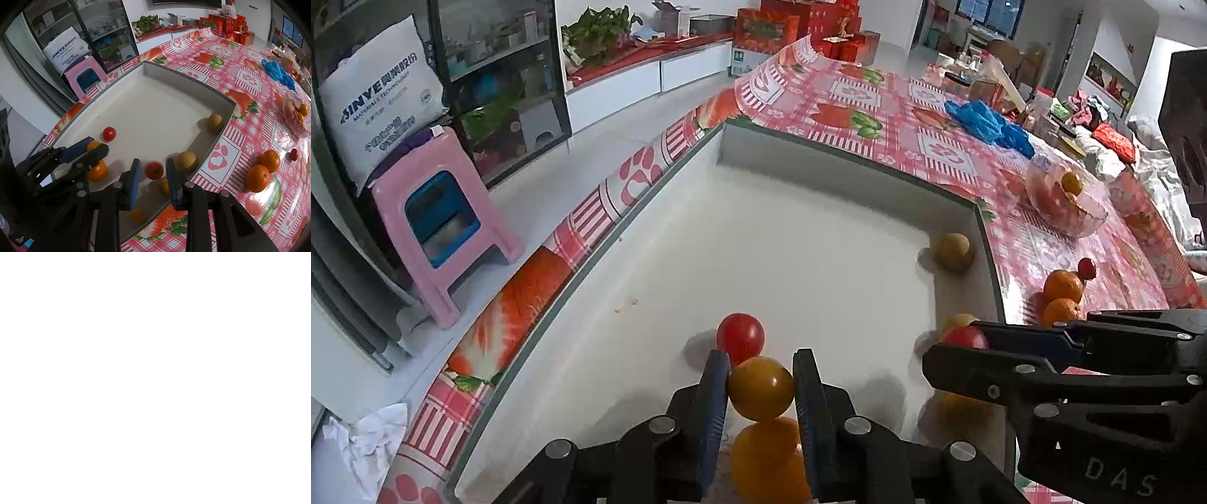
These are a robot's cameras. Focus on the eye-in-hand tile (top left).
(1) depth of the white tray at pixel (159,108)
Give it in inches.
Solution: It's about 8.1 inches away.
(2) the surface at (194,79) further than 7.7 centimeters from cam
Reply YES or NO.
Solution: YES
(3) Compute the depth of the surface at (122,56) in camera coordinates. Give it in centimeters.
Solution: About 120.4 centimeters.
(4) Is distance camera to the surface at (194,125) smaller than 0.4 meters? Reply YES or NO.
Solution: YES
